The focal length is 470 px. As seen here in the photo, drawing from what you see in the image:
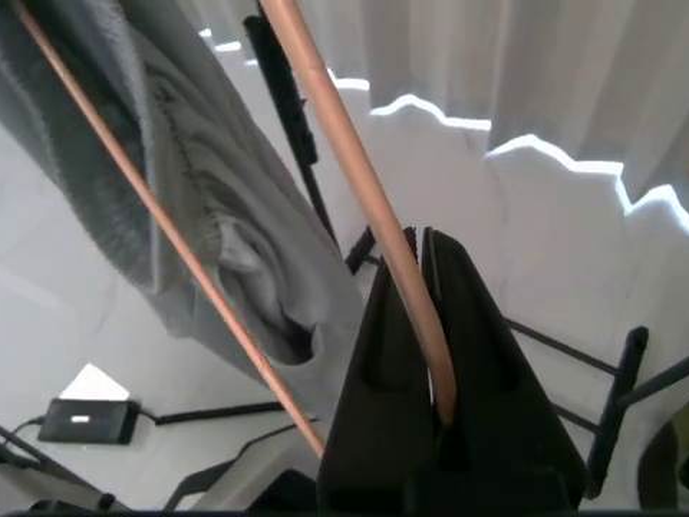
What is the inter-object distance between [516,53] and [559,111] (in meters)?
0.213

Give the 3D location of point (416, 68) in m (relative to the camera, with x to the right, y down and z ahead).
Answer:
(0.224, -0.582, 1.403)

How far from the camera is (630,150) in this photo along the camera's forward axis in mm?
1178

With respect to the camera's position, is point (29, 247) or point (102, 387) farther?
point (29, 247)

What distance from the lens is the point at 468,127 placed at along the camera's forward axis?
1.414 m

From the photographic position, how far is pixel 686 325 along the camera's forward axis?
103.3 cm

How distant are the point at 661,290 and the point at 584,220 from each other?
259mm

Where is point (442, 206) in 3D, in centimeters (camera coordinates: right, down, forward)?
(28.3, -14.9, 131.0)

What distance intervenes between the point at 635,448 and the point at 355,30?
52.13 inches

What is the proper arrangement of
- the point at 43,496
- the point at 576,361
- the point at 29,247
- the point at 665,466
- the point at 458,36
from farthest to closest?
1. the point at 29,247
2. the point at 458,36
3. the point at 576,361
4. the point at 665,466
5. the point at 43,496

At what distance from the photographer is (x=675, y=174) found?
3.704 ft

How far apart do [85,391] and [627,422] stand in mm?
1286

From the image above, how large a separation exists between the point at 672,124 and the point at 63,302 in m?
1.626

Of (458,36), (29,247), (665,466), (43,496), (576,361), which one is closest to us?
(43,496)

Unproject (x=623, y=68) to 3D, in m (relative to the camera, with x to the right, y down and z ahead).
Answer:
(0.648, -0.443, 1.017)

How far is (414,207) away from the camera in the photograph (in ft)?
4.347

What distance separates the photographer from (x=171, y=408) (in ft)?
3.771

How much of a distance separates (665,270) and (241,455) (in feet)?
3.547

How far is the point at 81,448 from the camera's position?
3.702 feet

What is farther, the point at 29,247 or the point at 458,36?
the point at 29,247

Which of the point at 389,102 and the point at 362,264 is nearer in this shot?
the point at 362,264

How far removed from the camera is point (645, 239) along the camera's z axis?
3.775ft

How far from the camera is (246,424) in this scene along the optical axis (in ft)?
3.639
